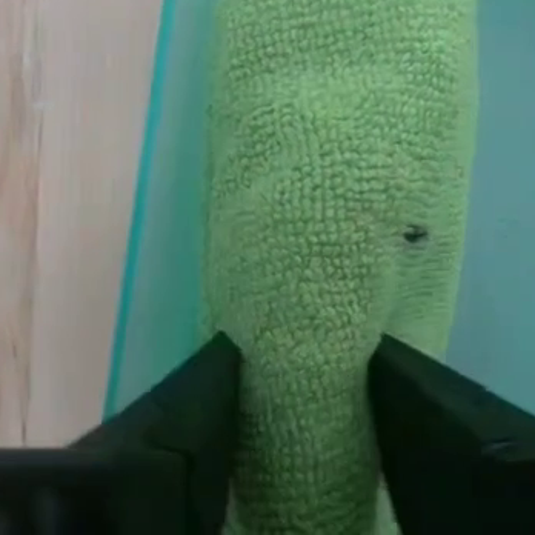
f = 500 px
**How far left or right, up or down, and forward or back must the fingertips move to reach the green towel located at (343,111) in inches? Tell me briefly.**
Head 0.3 in right, 1.9 in up and 0.1 in forward.

